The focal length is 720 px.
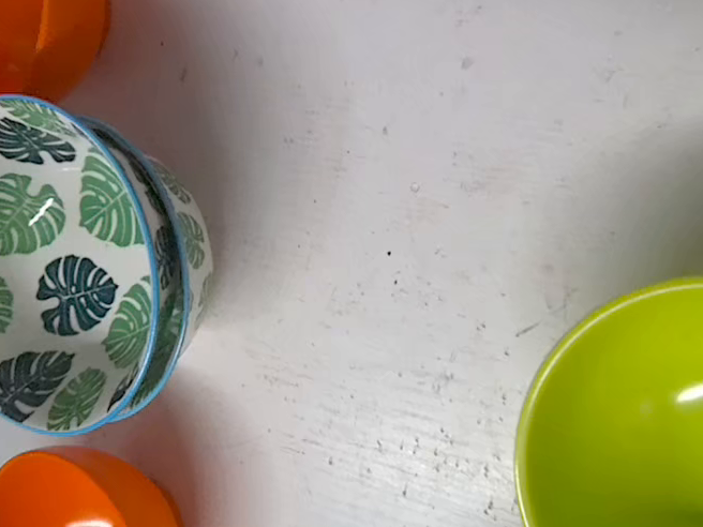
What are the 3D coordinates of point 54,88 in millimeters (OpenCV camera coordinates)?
(-130, -71, 318)

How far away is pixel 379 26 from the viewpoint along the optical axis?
0.278 metres

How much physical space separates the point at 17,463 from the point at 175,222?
0.165 m

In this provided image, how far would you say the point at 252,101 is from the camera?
310 mm

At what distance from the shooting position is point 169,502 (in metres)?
0.362

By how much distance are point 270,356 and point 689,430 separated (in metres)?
0.172

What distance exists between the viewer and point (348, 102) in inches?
11.34

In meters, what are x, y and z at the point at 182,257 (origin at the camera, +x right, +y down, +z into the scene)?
(-0.061, -0.002, 0.264)

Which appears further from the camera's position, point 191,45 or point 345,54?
point 191,45

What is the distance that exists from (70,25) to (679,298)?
0.257 meters

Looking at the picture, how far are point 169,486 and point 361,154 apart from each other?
0.616 feet

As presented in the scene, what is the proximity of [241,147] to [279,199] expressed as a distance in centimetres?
2.8

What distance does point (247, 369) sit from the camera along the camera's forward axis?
0.329 meters

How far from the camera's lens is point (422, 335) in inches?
11.23

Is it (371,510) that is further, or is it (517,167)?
(371,510)

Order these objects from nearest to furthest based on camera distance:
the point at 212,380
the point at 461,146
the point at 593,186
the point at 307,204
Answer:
the point at 593,186 < the point at 461,146 < the point at 307,204 < the point at 212,380

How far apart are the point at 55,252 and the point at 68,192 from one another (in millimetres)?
25

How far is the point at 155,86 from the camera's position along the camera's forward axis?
334 mm

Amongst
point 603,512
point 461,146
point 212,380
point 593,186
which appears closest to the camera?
point 603,512

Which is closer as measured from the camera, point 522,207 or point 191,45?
point 522,207

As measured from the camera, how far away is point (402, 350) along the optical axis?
0.290 metres

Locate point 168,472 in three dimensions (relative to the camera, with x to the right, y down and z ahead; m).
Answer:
(-0.091, 0.098, 0.361)

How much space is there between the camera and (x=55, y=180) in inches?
11.77
